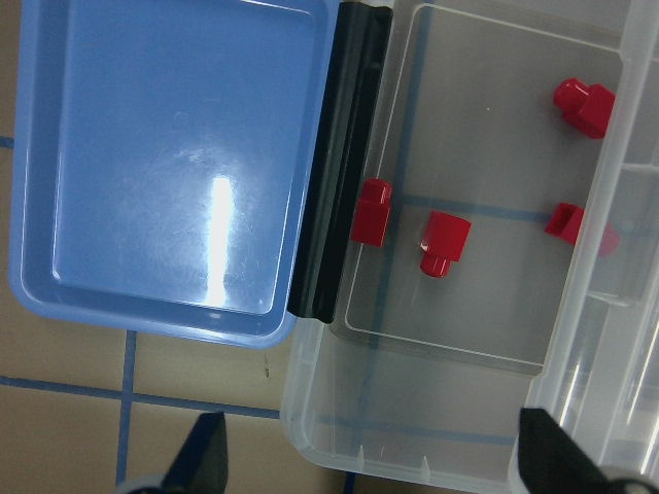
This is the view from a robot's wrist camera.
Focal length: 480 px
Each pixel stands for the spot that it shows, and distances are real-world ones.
Estimate the distance that separates the point at column 5, row 352 and the point at column 603, row 16. -> Close to 0.655 m.
the depth at the point at column 5, row 352? -> I'd estimate 0.477 m.
What distance is the point at column 492, row 78 from the camera at? -> It's 0.433 m away.
